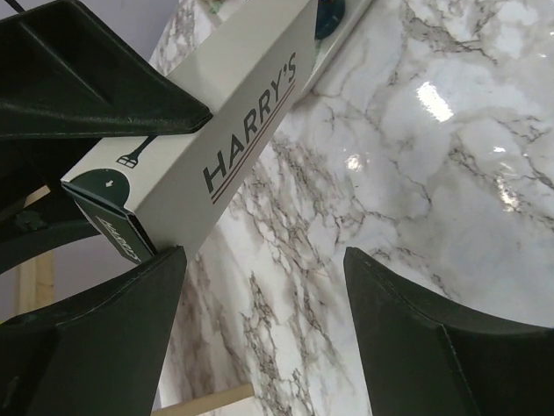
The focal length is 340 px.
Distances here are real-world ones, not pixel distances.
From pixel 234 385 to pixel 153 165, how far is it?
1.280ft

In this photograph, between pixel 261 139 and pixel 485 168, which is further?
pixel 485 168

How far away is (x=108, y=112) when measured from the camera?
0.417ft

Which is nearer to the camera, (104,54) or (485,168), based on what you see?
(104,54)

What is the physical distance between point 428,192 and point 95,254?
0.612 metres

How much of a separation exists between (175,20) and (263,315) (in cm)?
58.1

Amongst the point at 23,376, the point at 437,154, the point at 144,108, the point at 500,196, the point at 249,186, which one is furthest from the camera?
the point at 249,186

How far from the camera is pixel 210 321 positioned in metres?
0.484

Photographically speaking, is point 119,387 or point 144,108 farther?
point 144,108

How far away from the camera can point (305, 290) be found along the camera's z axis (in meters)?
0.354

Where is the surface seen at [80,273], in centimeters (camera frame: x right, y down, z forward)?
(-35.8, 11.9, 62.0)

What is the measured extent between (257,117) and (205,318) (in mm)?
394

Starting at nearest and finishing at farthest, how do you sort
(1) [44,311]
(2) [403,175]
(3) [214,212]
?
(1) [44,311] → (3) [214,212] → (2) [403,175]

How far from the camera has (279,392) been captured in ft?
1.214

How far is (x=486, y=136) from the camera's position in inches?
9.43

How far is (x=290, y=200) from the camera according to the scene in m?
0.383

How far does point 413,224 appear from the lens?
0.274m

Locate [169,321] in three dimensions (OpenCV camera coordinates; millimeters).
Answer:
(-41, 43, 130)

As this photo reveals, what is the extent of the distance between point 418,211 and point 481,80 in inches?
4.09

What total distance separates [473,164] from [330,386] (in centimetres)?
23.3

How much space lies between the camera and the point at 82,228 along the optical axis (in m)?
0.175

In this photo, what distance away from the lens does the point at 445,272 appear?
253 mm

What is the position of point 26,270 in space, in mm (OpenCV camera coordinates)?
(-245, 61, 333)
